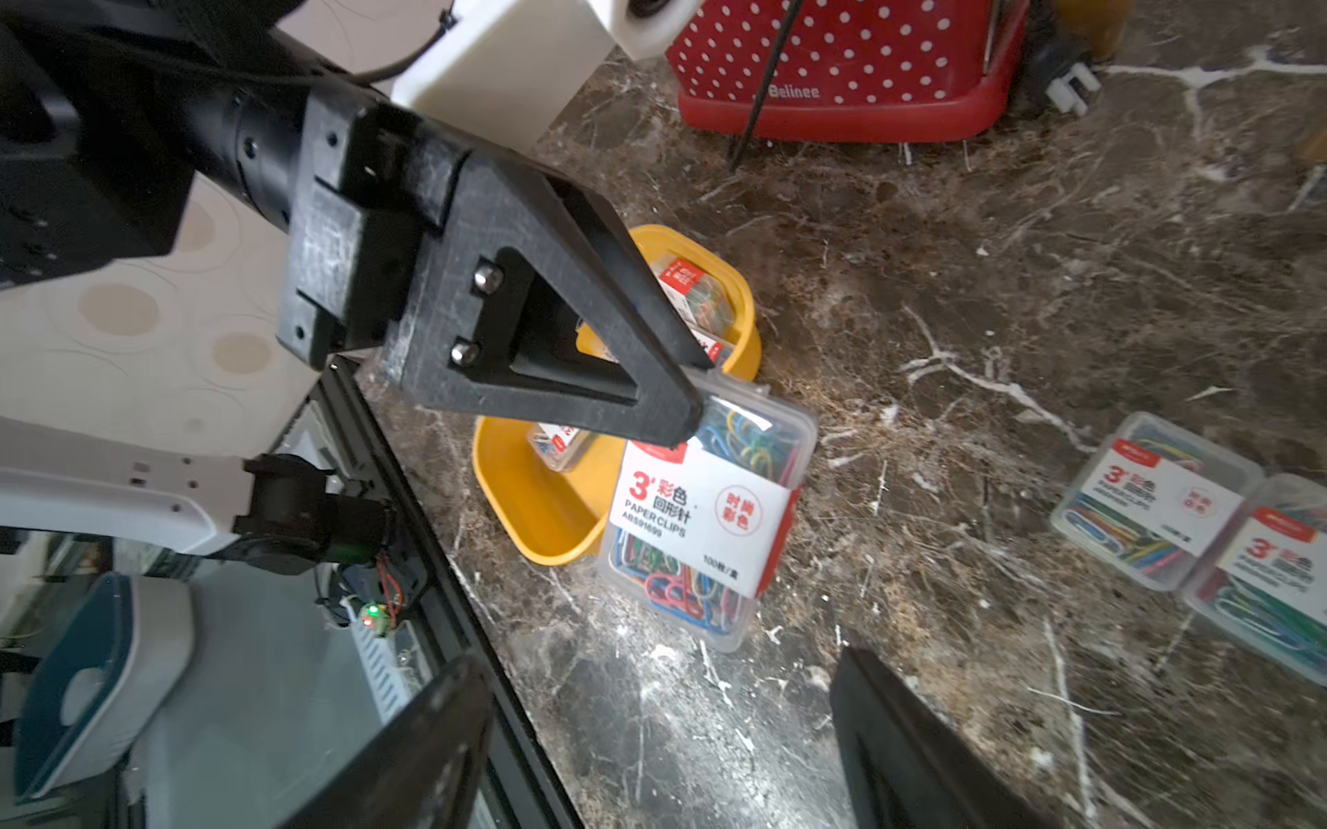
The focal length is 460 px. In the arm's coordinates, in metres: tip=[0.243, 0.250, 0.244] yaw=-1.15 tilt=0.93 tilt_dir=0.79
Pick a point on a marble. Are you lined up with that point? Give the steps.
Marble: at (1016, 286)
Spot straight below the gripper: (826, 634)
Offset right in the image ≈ 0.142 m
Offset up in the image ≈ 0.197 m
Image right, in the arm's axes = (cos(yaw), sin(yaw)) = (cos(-1.15), sin(-1.15)) = (0.408, -0.913)
Image up, in the arm's axes = (-sin(yaw), cos(yaw)) = (0.913, 0.408)
Move = offset right × image right + offset up × image up = 0.142 × (0.408, -0.913) + 0.197 × (0.913, 0.408) = (0.238, -0.049) m
Goal = tip + move = (0.243, 0.250) + (0.238, -0.049) = (0.481, 0.201) m
Length of the move = √(0.238² + (-0.049)²) = 0.243 m
Lined up (within 0.02 m)? 0.243 ≥ 0.02, so no
